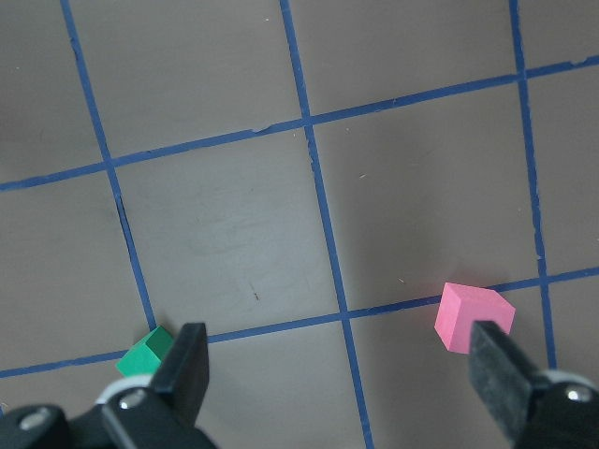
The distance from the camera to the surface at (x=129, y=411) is 9.5 centimetres.
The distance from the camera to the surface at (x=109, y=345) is 55.6 centimetres.
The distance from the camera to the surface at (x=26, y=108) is 50.5 centimetres.
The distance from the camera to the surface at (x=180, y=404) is 11.4 centimetres.
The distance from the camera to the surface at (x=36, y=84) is 50.0 centimetres.
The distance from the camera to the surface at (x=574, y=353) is 53.3 centimetres.
